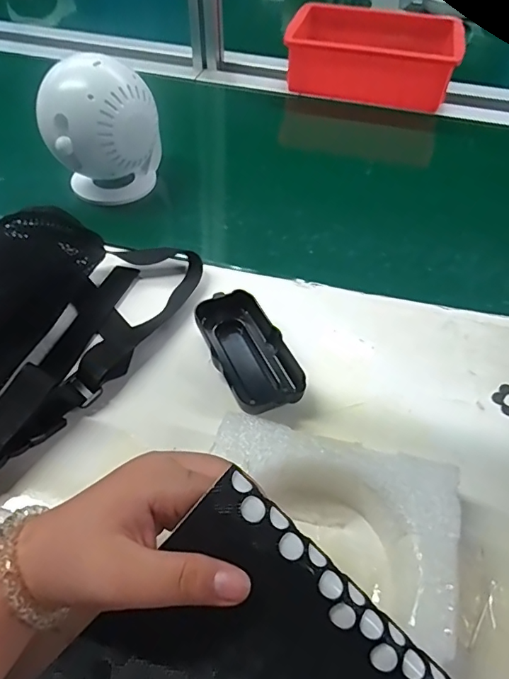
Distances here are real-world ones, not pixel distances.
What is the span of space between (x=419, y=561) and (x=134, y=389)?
0.735 ft

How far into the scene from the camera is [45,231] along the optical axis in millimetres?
375

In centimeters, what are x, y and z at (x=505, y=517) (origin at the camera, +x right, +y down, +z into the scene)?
(16.0, 11.4, 30.8)

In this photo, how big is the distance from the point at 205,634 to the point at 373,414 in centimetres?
19.4

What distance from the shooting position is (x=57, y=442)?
1.091 ft

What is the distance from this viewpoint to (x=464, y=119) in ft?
2.136

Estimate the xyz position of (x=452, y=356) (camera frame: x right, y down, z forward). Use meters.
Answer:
(0.162, 0.014, 0.393)

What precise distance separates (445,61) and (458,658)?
674mm

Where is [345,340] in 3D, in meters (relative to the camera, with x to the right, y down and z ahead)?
(0.075, 0.001, 0.396)

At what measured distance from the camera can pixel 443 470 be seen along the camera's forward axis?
0.286 meters

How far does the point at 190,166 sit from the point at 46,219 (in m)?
0.499

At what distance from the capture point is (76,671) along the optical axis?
0.226m

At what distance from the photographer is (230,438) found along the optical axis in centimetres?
29.9

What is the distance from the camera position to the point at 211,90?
2.500 ft

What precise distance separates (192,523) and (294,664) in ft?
0.235

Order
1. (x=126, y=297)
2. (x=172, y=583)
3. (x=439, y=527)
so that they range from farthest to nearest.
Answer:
(x=126, y=297), (x=439, y=527), (x=172, y=583)

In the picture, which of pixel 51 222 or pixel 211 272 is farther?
pixel 211 272

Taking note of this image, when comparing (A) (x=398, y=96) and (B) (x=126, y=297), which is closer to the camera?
(B) (x=126, y=297)

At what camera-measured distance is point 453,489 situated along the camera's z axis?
0.280 meters

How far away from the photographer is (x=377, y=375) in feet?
1.240

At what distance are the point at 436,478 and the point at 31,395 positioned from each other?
10.04 inches

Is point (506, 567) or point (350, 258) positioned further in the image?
point (350, 258)

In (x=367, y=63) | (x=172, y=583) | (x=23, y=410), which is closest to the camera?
(x=172, y=583)
